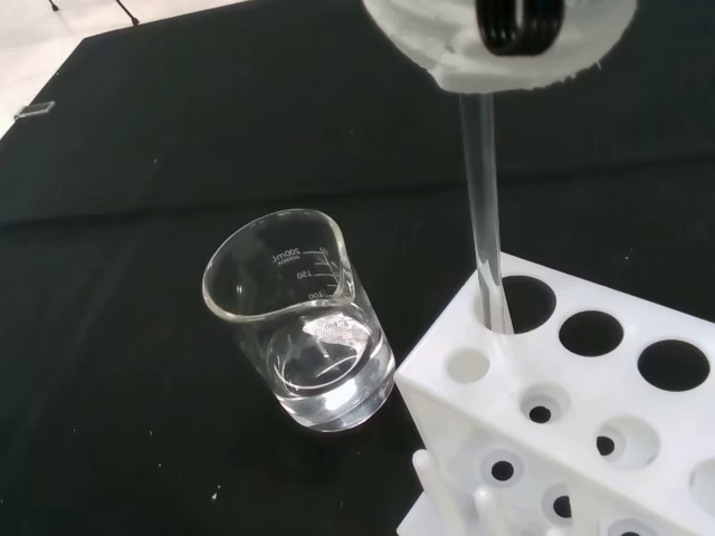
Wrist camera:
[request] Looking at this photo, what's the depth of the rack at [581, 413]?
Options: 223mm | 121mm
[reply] 223mm
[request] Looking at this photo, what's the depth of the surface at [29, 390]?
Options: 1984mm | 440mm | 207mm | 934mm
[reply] 440mm
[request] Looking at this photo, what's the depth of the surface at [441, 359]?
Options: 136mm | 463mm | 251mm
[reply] 251mm
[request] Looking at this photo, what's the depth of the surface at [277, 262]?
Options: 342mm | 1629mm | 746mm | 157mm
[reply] 342mm
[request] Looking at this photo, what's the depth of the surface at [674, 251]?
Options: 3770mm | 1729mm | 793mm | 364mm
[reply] 364mm
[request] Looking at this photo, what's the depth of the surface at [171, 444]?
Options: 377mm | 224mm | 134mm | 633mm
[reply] 377mm
